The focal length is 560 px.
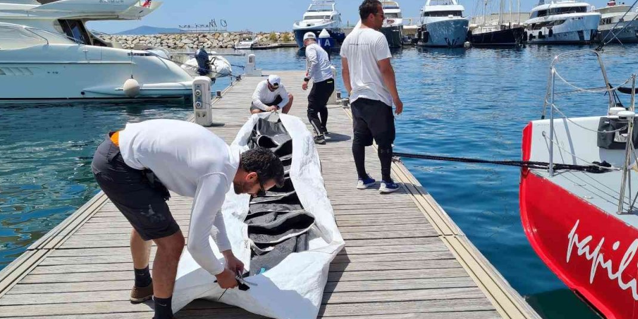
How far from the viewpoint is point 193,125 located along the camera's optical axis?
2800mm

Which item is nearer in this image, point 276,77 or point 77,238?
point 77,238

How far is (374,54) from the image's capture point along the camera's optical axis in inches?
211

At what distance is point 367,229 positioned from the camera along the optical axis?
15.9ft

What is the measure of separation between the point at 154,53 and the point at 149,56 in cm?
57

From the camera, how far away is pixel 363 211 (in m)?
5.36

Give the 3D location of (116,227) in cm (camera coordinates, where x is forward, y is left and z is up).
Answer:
(497, 183, -61)

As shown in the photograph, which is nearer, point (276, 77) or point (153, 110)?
point (276, 77)

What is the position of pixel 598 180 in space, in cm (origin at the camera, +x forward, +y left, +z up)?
(483, -238, -18)

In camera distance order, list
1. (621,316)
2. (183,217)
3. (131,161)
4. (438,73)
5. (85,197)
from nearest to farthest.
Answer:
(131,161) → (621,316) → (183,217) → (85,197) → (438,73)

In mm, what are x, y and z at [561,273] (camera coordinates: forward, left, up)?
(4538, -1943, -913)

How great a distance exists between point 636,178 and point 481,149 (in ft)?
21.4

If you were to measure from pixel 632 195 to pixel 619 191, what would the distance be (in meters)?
0.23

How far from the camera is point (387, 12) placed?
57340 millimetres

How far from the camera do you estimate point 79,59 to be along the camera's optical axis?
55.3 ft

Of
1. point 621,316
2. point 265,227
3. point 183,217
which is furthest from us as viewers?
point 183,217

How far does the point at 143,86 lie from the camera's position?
17.2m

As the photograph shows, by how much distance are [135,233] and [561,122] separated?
4305 millimetres

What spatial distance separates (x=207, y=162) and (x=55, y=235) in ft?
9.14

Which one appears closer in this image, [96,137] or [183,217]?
[183,217]

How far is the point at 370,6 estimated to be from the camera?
544 cm

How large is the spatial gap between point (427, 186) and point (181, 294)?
6.17 m

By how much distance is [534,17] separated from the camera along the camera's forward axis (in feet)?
189
